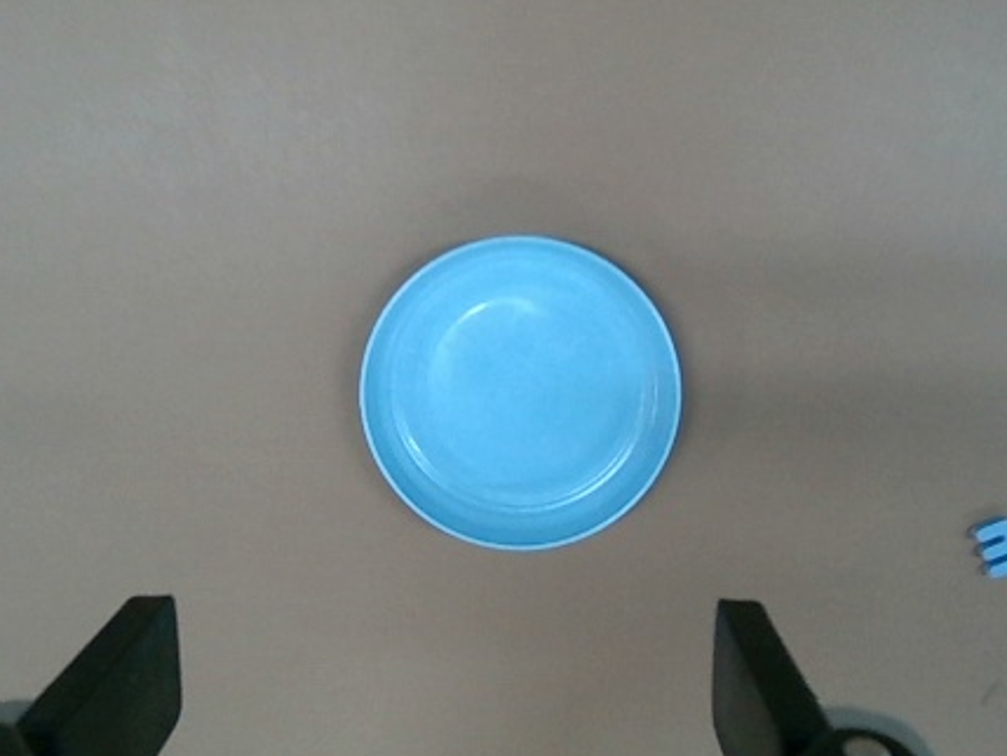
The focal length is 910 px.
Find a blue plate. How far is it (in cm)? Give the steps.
Location: (519, 381)
Edges: (362, 393), (679, 393)
Size in pixels = 679 − 362 = 317 px
Physical size ≈ 19.9 cm
Distance = focal length × physical size ÷ size in pixels = 910 × 19.9 ÷ 317 = 57.1 cm
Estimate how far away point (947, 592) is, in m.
0.608
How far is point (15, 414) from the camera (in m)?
0.600
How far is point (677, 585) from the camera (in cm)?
60.9
